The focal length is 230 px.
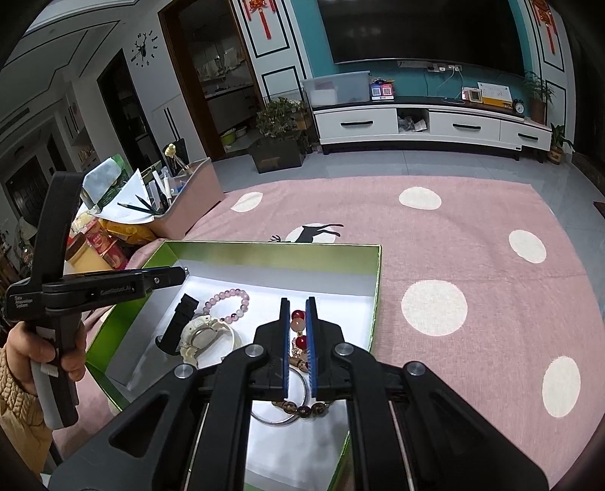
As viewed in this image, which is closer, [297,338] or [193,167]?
[297,338]

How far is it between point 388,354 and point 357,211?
0.754 feet

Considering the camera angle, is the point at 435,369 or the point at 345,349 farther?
the point at 435,369

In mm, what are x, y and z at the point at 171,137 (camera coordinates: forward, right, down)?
(2384, -1615, -1359)

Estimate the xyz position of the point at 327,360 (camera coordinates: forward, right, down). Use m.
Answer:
(0.076, 0.010, 0.041)

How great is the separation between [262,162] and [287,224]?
1521 mm

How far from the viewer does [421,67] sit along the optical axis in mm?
1228

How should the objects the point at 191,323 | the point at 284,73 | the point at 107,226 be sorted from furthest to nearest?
the point at 284,73
the point at 107,226
the point at 191,323

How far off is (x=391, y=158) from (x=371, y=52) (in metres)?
0.89

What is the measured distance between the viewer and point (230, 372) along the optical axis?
6.5 centimetres

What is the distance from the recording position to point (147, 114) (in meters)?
2.19

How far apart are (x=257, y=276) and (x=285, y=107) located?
1.80m

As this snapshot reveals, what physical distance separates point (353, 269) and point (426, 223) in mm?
164

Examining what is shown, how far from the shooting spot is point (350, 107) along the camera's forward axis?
1.41m

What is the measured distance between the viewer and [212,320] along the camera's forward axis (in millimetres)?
217

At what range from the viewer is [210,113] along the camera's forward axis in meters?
2.34

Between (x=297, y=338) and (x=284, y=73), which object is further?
(x=284, y=73)

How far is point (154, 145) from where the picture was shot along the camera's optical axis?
2531 millimetres

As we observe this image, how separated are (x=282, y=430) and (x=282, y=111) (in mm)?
1962

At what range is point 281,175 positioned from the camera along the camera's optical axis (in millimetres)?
1670

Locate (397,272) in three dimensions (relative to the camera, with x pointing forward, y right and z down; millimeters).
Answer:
(249, 113, 31)

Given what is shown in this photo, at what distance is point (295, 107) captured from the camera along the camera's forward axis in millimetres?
1651

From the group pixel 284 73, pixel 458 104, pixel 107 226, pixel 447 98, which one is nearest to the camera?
pixel 107 226
